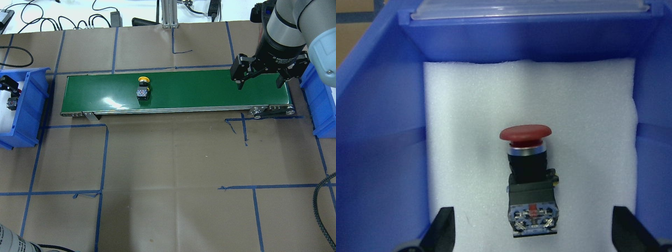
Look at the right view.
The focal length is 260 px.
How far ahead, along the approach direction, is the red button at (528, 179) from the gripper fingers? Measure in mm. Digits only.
29
